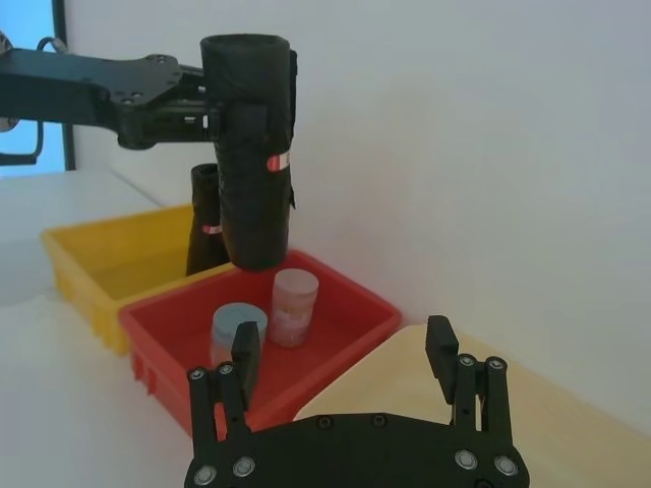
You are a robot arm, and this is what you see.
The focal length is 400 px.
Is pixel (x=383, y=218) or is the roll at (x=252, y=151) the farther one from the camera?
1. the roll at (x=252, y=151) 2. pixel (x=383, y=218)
2.
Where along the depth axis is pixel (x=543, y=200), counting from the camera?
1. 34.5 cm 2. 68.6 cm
1.
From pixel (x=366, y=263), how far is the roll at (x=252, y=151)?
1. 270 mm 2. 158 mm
1.
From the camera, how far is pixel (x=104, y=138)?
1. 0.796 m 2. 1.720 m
1.
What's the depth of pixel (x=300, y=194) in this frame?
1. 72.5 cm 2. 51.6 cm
2.
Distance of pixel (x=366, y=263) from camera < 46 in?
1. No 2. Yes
2.
